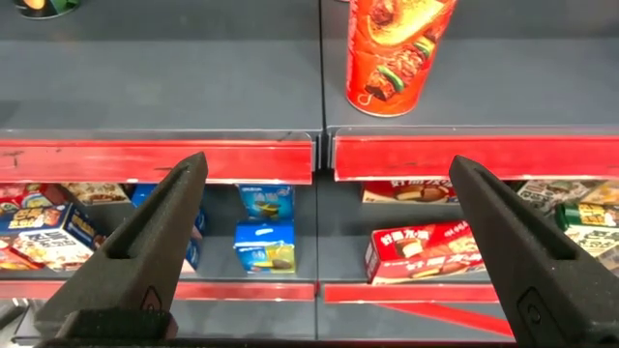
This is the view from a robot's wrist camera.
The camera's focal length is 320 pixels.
How far is the spot at (17,100) from where the picture was taken in inches? No need to be exact. Digits only.
=> 12
Find out if the spot at (429,200) is farther than 30 inches from the camera
(Y/N)
=> N
What distance is the spot at (488,26) from the camera at in inches? No need to be exact. Digits only.
=> 13
the spot at (108,82) or the spot at (334,205) nearer to camera
=> spot at (108,82)
